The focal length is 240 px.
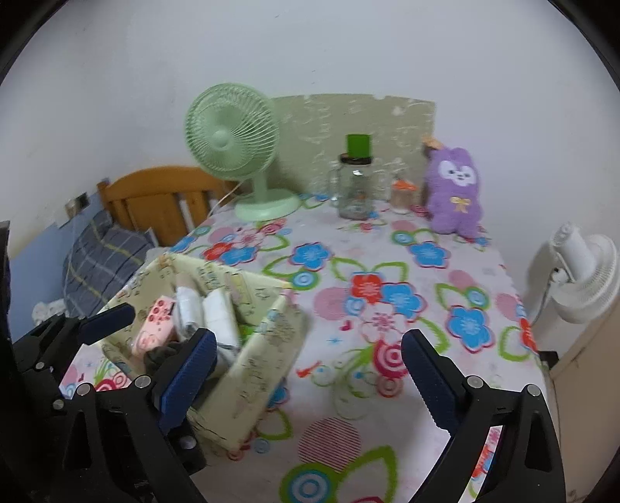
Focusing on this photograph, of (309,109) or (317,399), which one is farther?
(309,109)

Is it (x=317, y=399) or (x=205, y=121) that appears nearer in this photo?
(x=317, y=399)

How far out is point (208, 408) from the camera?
0.124m

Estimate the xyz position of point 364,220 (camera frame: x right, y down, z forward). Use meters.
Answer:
(0.126, -0.100, 0.518)

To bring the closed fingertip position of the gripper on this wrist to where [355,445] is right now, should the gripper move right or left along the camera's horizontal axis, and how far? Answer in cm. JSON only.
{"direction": "right", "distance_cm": 4.4}

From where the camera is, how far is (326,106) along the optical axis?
0.506 meters

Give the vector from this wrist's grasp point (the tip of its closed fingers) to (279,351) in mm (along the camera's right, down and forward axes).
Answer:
(-27, 42, 78)

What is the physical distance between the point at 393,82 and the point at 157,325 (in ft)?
2.141

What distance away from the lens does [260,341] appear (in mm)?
175

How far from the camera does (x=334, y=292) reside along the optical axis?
34.7cm

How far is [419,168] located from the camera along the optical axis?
1.740 ft

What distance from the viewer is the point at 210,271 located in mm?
256

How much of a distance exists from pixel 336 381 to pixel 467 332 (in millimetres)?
189

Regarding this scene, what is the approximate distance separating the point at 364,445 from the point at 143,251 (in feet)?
3.299

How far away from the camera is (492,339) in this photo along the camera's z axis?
9.59 inches

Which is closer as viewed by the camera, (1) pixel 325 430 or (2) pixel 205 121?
(1) pixel 325 430

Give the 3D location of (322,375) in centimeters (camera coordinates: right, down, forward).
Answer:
(1.6, 12.2, 24.2)

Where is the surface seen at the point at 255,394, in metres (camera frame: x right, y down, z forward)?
(-0.044, 0.107, 0.173)

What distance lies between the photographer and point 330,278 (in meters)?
0.371

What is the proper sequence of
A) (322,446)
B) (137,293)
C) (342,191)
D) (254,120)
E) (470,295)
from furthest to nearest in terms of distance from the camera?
(342,191) > (254,120) > (470,295) > (137,293) > (322,446)

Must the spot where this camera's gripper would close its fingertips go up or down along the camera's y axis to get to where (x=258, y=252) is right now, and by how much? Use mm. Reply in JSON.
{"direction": "up", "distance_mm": 61}

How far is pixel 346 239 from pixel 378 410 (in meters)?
0.324

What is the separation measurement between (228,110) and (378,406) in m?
0.512

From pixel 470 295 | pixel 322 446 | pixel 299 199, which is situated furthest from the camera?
pixel 299 199

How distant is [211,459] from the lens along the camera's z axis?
163 millimetres

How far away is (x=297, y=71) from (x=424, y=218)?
491 millimetres

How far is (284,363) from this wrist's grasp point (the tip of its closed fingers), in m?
0.118
